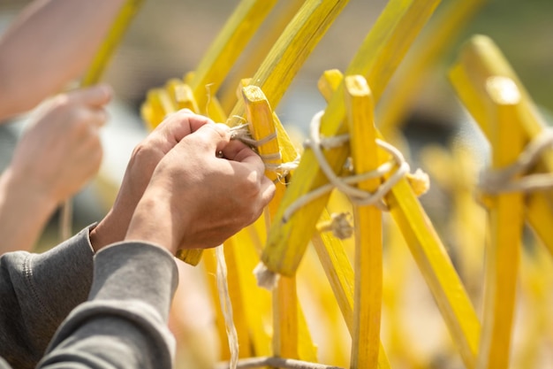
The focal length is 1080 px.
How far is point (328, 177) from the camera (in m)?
0.995
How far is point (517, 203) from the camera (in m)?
0.902
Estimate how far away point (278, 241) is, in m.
0.998
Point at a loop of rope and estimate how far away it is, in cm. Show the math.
Pixel: (350, 180)
Edge pixels: (321, 169), (407, 172)
Apparent span = √((407 − 321)² + (172 − 169)²) = 86 px
Physical span ≈ 8.0 cm
Distance = focal length × physical span / apparent span = 1080 × 8.0 / 86 = 100.5 cm
